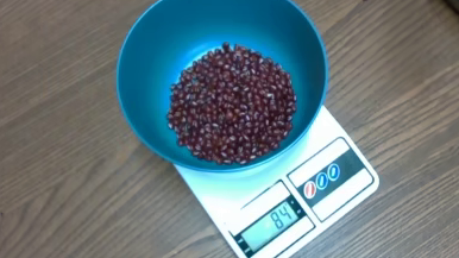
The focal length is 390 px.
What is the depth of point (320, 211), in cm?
36.2
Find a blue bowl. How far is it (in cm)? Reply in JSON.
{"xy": [214, 12], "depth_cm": 34.9}
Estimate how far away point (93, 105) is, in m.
0.405
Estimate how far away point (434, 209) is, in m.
0.379
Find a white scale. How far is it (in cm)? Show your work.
Location: (272, 203)
Edge pixels: (216, 224), (346, 134)
Span in pixels = sqrt((346 - 216)^2 + (224 - 134)^2) = 158 px
Physical span ≈ 15.0 cm
Depth = focal length * physical span / span in pixels = 390 * 15.0 / 158 = 37.0 cm
